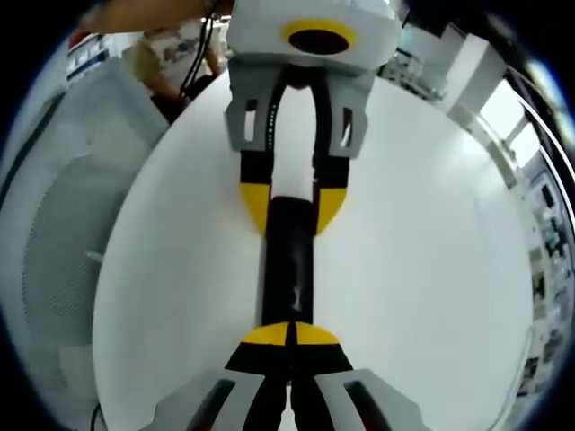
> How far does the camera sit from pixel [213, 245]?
Its depth is about 5.9 inches.
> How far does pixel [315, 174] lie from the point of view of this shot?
Pixel [315, 174] sits about 5.1 inches away.
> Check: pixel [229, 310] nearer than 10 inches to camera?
Yes
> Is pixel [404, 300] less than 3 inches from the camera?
No
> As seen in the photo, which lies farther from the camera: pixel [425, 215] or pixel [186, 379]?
The farther one is pixel [425, 215].
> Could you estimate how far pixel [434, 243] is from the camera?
7.2 inches, roughly.
